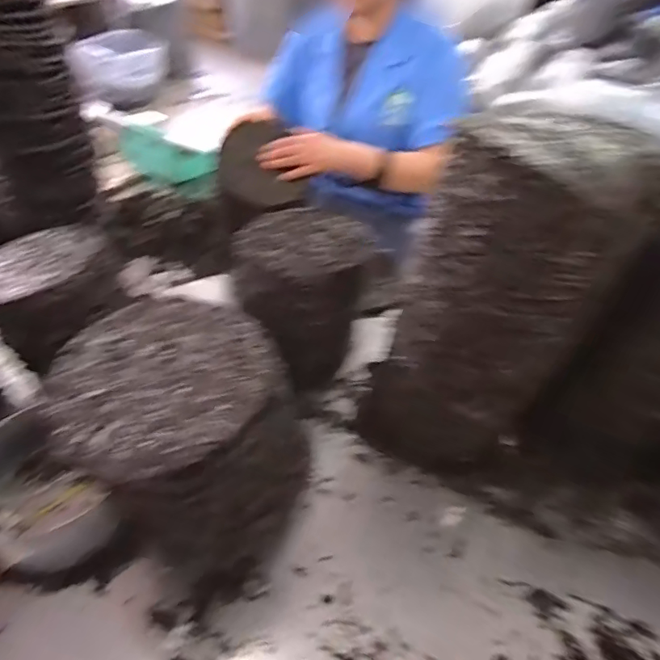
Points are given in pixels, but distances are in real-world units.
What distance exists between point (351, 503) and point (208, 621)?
0.22 meters

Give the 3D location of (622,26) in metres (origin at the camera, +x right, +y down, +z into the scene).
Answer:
(1.183, -1.235, 2.096)

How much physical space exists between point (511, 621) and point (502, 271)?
39.2 cm

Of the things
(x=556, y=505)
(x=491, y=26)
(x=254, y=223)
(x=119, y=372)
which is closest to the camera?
(x=119, y=372)

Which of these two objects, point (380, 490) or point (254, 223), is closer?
point (380, 490)

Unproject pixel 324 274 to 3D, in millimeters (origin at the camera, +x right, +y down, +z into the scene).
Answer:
(-9, -75, 672)

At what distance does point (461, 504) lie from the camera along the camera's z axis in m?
0.66

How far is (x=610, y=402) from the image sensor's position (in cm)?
63.9

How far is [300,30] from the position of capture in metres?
1.17

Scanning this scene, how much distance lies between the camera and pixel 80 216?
3.092 ft

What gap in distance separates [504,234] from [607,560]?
1.456 feet

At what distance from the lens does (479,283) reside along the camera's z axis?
1.627 ft

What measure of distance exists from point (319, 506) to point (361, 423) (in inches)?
5.86

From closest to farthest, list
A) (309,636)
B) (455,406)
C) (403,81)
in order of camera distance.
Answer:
(309,636), (455,406), (403,81)

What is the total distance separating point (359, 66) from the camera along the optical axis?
105.8 cm

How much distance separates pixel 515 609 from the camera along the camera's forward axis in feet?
1.89

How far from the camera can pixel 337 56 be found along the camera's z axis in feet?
3.61

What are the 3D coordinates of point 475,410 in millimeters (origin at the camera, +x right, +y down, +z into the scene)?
(171, 96, 599)

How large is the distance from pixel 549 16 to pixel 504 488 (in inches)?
97.77

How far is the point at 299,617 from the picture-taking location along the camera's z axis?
1.802 ft

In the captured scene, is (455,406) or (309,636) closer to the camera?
(309,636)

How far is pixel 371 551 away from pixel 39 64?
0.87 metres

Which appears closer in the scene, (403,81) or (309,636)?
(309,636)
